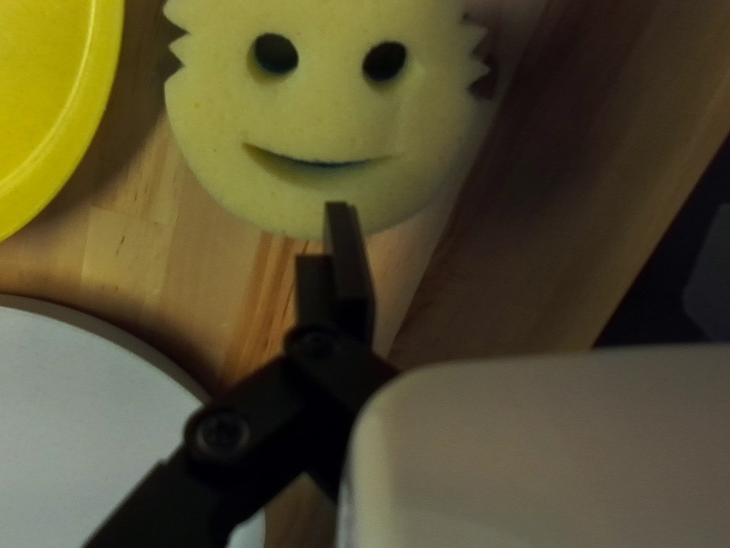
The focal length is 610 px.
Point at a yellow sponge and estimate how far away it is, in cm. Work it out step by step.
Position in the image: (320, 103)
Edges: (166, 84), (469, 84)
Apparent span = 469 - 166 = 303 px
Physical span ≈ 9.0 cm
Distance from the camera = focal length * physical span / apparent span = 610 * 9.0 / 303 = 18.1 cm
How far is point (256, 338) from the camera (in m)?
0.274
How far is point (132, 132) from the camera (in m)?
0.231
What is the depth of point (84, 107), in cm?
21.3
